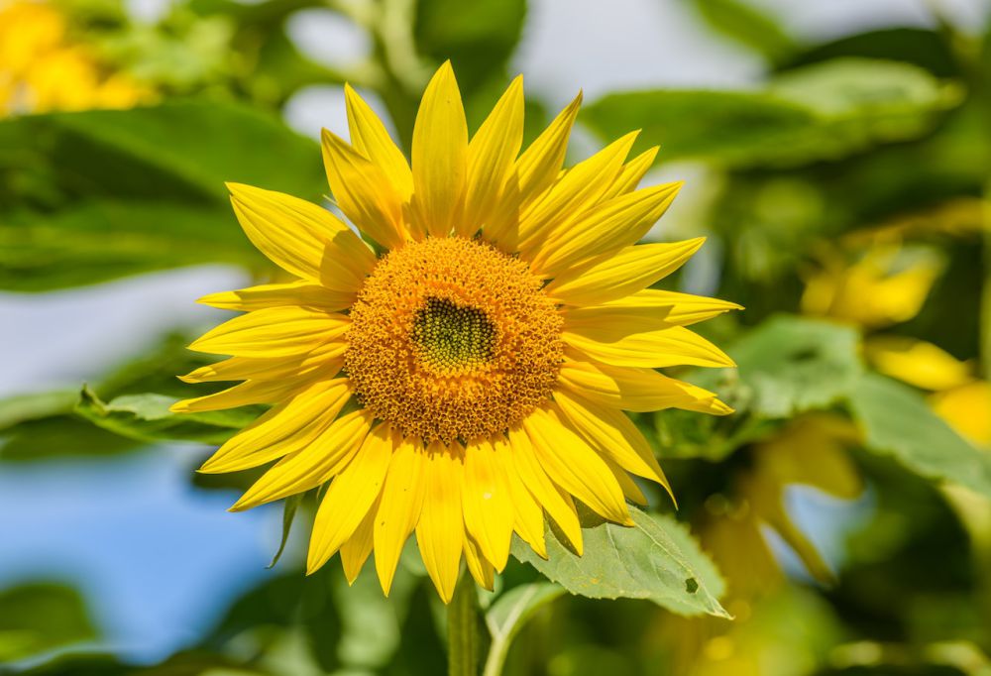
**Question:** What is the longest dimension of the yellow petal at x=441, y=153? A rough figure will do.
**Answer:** 5 centimeters

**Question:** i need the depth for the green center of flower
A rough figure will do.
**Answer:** 49 centimeters

